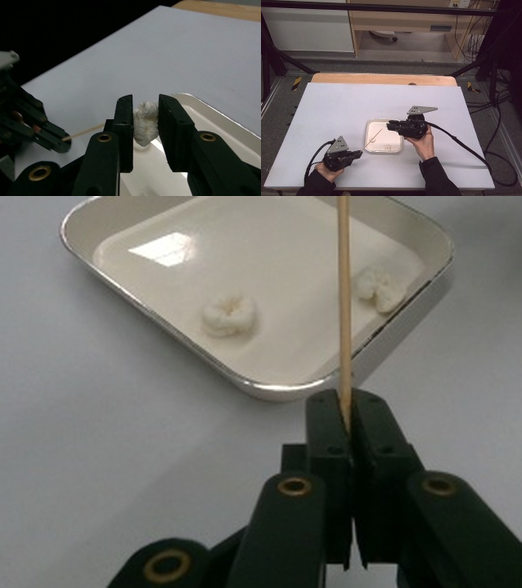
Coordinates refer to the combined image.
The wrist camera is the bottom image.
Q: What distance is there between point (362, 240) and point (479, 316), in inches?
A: roughly 3.0 inches
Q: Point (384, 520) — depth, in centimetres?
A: Estimated at 7.3 centimetres.
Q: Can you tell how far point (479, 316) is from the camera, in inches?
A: It's 7.7 inches away.
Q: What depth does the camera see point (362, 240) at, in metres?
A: The depth is 0.224 metres.
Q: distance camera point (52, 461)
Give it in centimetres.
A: Roughly 14.4 centimetres from the viewpoint.
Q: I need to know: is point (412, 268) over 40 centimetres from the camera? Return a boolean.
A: False
